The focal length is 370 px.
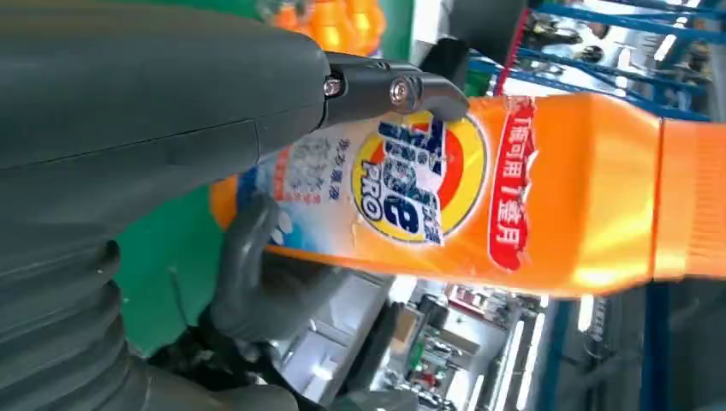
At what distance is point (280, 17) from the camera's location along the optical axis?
41.1 cm
